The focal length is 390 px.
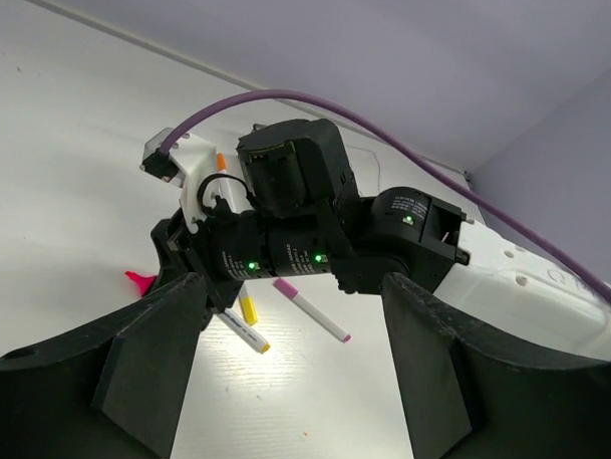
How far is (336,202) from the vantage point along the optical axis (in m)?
0.253

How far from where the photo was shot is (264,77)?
0.714 meters

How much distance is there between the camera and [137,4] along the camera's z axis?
57.8 centimetres

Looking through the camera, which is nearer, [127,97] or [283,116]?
[127,97]

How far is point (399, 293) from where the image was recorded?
4.95 inches

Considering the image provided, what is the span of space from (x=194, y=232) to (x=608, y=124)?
2.956 feet

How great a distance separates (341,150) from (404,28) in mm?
519

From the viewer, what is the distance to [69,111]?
0.471 meters

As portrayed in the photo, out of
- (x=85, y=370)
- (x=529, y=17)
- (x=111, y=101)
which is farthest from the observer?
(x=529, y=17)

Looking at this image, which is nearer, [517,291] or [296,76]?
[517,291]

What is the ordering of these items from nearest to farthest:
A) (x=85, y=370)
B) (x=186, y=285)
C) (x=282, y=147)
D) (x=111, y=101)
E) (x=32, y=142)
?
(x=85, y=370) → (x=186, y=285) → (x=282, y=147) → (x=32, y=142) → (x=111, y=101)

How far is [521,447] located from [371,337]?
1.634ft

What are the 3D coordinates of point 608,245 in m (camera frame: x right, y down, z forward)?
(0.601, 0.032, 0.765)

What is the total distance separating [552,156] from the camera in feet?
2.927

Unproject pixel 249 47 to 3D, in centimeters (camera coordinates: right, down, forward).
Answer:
(-9.4, -30.4, 66.1)

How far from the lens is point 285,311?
1.594 feet

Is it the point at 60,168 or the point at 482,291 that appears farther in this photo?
the point at 60,168

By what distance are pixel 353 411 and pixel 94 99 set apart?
1.654 ft

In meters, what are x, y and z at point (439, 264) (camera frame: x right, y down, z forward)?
(0.086, 0.023, 0.250)

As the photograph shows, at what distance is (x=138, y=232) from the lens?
437 mm

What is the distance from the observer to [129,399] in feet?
0.295

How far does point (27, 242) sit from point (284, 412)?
307 millimetres

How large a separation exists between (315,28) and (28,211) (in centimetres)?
50.1
